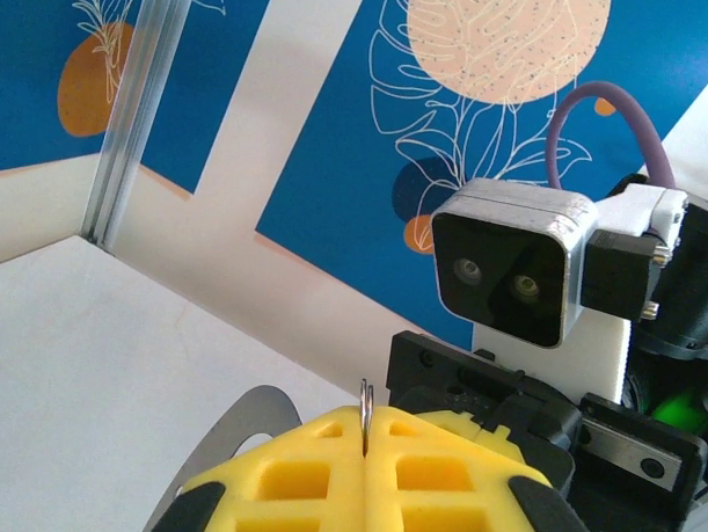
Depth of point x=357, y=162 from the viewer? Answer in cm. ~64 centimeters
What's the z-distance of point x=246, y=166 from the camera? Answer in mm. ~679 millimeters
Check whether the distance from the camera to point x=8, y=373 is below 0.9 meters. yep
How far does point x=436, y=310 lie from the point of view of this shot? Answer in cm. ~70 centimeters
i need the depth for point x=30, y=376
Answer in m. ~0.48 meters
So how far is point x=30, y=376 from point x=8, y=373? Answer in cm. ~2 centimeters
